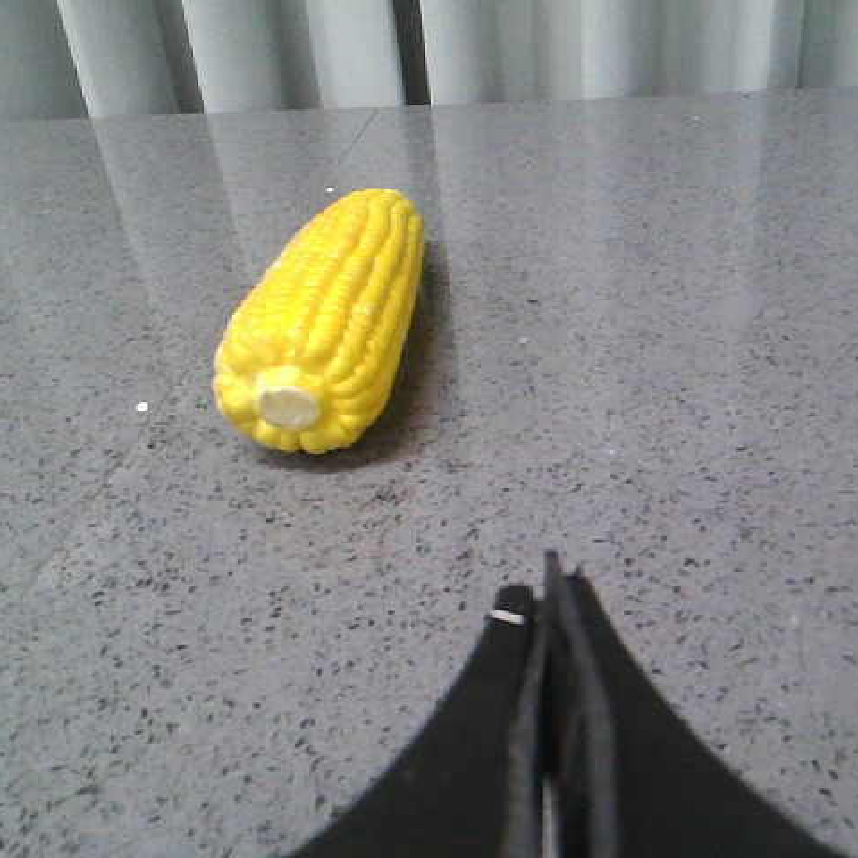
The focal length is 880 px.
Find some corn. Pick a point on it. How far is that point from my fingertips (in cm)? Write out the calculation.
Where the fingertips would meet: pixel (554, 650), depth ≈ 11.7 cm
Corn: pixel (306, 365), depth ≈ 24.2 cm
Ahead = object depth − fingertip depth = 24.2 − 11.7 = 12.5 cm
Right of the fingertips ≈ -6.5 cm
Down from the fingertips ≈ -4.4 cm
Total distance = √(ahead² + right² + down²) = √(12.5² + (-6.5)² + (-4.4)²) = 14.8 cm
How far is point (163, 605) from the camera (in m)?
0.215
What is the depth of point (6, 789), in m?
0.172
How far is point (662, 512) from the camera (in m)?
0.236
